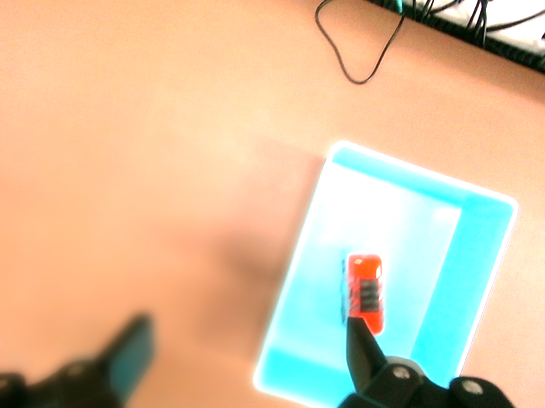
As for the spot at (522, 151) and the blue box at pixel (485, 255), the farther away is the spot at (522, 151).
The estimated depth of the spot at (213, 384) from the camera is 50 cm.
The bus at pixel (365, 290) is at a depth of 45 cm.
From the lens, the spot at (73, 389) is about 10 cm away.
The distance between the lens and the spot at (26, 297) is 49 cm.
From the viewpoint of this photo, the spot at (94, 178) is 49 cm away.
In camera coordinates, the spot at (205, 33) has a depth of 49 cm.
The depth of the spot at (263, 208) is 50 cm.
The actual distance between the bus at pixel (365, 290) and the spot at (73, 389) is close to 40 cm.
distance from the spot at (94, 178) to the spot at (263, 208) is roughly 26 cm
